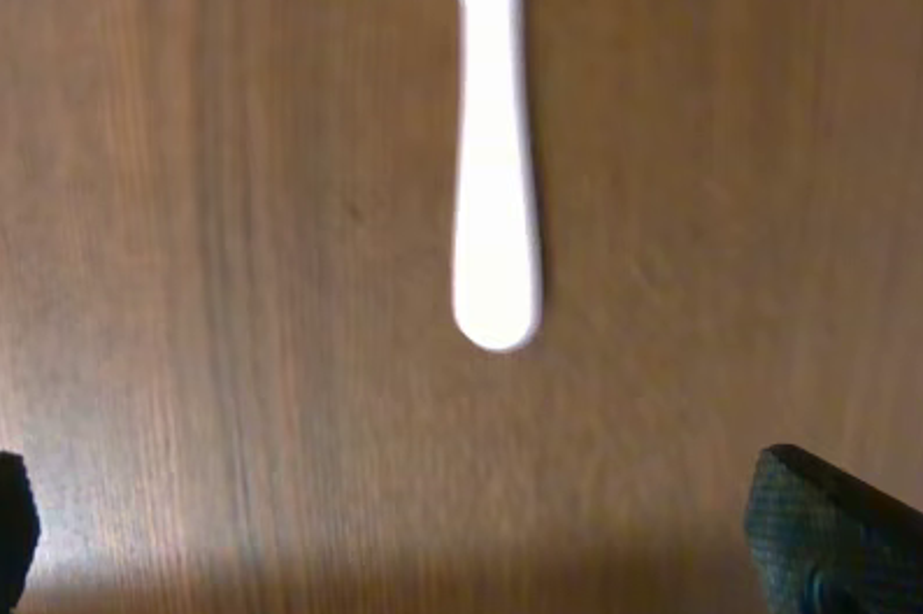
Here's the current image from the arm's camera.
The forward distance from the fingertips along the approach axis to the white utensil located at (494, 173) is 12 cm.
